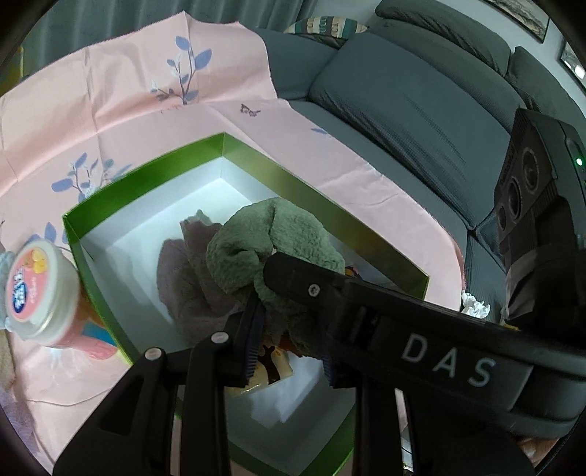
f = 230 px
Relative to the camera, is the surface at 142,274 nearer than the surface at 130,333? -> no
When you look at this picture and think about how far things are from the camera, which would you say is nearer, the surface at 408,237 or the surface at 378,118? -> the surface at 408,237
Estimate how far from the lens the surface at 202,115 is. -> approx. 0.372m
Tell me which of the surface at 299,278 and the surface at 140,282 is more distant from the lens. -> the surface at 140,282
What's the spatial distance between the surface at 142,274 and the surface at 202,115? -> approx. 0.343m
